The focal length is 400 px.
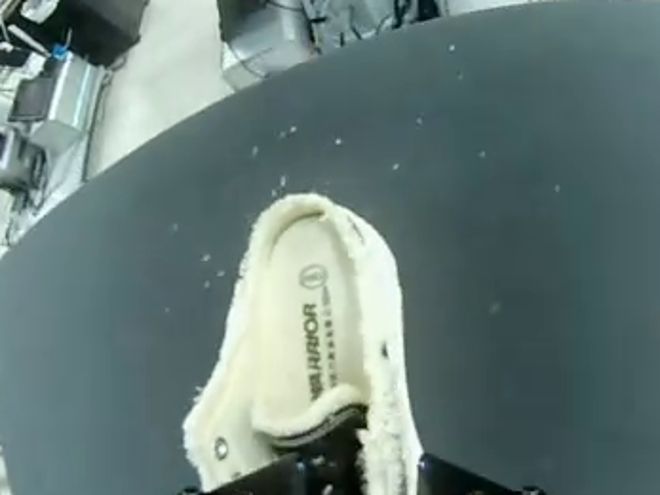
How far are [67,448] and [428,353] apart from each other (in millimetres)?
379

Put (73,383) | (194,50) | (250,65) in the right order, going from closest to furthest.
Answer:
1. (73,383)
2. (250,65)
3. (194,50)

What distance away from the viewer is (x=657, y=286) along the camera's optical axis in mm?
167

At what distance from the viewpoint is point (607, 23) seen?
0.206 metres

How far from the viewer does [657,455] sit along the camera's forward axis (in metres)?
0.145

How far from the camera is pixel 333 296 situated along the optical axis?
20.3cm

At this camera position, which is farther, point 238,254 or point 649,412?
point 238,254

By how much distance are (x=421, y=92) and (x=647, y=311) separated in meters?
0.190

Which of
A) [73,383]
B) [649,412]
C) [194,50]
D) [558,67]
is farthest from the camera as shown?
[194,50]

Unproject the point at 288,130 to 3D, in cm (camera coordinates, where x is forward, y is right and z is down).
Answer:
(27.8, -3.0, -8.4)

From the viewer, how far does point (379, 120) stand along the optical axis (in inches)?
9.92

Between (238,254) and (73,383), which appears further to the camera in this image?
(73,383)

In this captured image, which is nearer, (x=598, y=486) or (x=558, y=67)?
(x=598, y=486)

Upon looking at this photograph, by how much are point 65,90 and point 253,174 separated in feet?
6.089

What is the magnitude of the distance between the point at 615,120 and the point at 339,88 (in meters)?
0.184

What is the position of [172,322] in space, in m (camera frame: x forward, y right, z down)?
(0.282, -0.119, 0.053)

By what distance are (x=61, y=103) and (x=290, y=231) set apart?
1.888 m

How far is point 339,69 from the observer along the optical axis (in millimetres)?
274

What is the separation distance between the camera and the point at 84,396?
1.031ft

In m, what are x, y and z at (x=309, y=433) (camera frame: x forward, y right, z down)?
(0.149, -0.009, 0.074)

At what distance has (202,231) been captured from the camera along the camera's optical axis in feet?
0.944

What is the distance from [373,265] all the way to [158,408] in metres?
0.210

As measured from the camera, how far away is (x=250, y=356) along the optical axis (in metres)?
0.183
